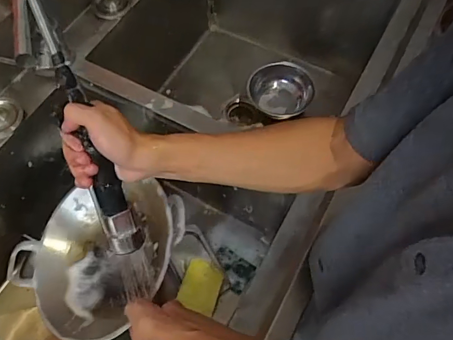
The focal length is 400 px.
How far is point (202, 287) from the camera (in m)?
0.856
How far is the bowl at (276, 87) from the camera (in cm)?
109.0
